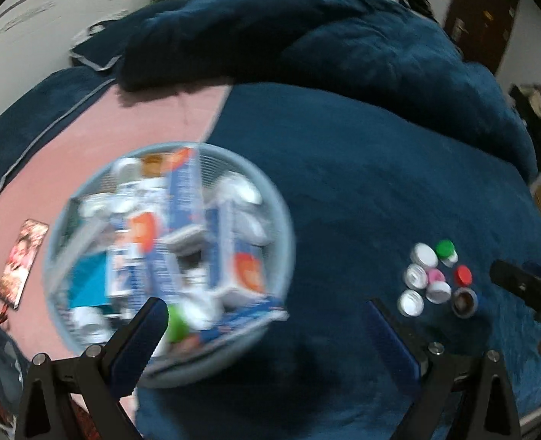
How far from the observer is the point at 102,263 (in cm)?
16.7

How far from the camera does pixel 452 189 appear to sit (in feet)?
1.202

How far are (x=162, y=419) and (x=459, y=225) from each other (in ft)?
1.626

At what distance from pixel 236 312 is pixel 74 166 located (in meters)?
0.448

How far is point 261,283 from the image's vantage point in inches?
6.66

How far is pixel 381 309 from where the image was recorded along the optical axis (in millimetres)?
91

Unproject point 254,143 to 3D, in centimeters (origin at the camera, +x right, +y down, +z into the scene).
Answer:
(-2.8, -13.4, 39.4)

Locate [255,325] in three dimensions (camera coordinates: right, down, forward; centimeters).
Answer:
(-1.0, 7.3, 15.2)

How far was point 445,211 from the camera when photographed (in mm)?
327

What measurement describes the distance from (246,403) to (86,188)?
0.286 metres

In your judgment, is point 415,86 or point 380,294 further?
point 415,86

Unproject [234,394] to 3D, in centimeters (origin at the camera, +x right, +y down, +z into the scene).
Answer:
(-3.3, 16.0, 17.1)

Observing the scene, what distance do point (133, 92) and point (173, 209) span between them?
0.566 metres

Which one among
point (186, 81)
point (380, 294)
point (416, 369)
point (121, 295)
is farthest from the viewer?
point (186, 81)

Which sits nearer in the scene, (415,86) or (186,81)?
(415,86)

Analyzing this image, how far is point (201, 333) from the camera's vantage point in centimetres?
14.6

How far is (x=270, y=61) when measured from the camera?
1.644 feet

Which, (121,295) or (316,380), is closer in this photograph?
(121,295)

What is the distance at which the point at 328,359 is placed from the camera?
0.636 feet

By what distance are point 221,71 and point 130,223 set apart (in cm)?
50.3

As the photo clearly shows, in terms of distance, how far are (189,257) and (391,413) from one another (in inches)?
10.19

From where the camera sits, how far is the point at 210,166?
0.863 ft

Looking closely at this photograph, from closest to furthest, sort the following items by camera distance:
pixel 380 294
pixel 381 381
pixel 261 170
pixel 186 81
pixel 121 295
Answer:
pixel 121 295, pixel 381 381, pixel 380 294, pixel 261 170, pixel 186 81
